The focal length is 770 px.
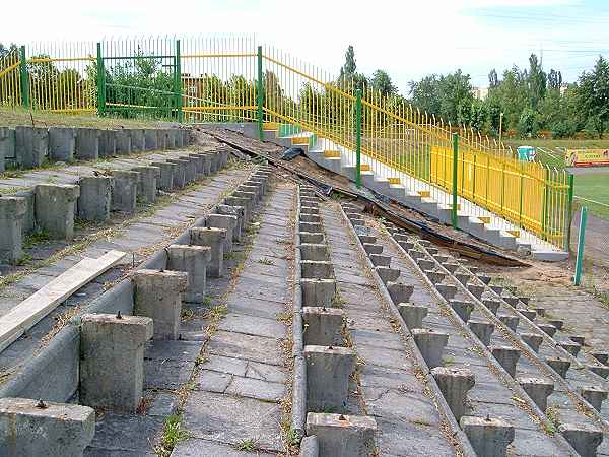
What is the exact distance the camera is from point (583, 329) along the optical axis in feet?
37.6

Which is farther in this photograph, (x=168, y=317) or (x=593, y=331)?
(x=593, y=331)

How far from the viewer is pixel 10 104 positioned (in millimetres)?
15562

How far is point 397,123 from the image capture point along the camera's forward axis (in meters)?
16.2

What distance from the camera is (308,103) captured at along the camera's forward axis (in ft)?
53.3

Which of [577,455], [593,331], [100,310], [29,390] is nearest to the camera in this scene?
[29,390]

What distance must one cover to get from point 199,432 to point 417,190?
546 inches

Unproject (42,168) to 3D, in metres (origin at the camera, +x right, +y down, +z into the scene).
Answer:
(-2.47, -0.57, 7.24)

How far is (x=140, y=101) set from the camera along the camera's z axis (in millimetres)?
16906

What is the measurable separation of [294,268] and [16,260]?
104 inches

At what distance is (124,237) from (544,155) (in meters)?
43.1

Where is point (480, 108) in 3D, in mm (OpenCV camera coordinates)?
(12782, -8730, 55781)

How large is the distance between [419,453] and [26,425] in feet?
6.00

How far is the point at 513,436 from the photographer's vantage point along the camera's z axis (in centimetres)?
425

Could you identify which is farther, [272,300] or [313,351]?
[272,300]

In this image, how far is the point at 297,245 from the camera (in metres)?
7.54

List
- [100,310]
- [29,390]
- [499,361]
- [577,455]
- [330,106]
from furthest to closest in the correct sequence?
[330,106] > [499,361] > [577,455] > [100,310] > [29,390]

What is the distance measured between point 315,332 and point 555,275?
10987mm

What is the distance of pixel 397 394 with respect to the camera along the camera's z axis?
4.30 meters

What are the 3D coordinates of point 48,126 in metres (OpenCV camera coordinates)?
(-2.86, -1.14, 8.59)

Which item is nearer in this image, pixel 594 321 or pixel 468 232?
pixel 594 321

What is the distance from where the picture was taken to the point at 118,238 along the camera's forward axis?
18.6 feet

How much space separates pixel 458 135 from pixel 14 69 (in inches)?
390
